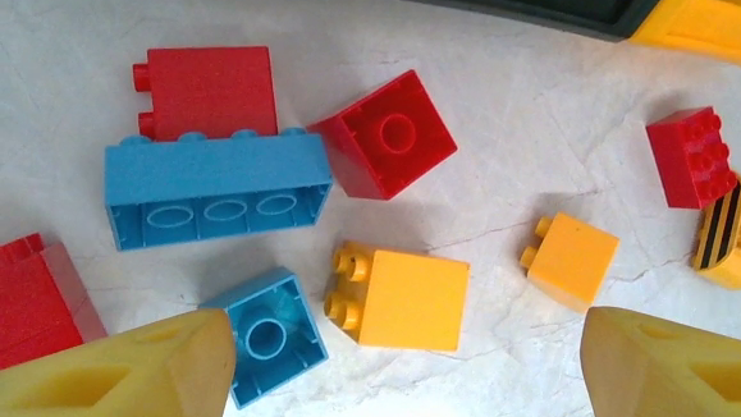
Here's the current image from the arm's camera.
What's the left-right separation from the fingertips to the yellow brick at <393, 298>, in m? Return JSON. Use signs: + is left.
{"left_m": 0.004}

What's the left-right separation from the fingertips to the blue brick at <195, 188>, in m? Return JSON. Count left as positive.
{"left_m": 0.060}

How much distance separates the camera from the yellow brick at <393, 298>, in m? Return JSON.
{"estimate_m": 0.170}

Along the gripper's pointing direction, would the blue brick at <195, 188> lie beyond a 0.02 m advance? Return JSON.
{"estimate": true}

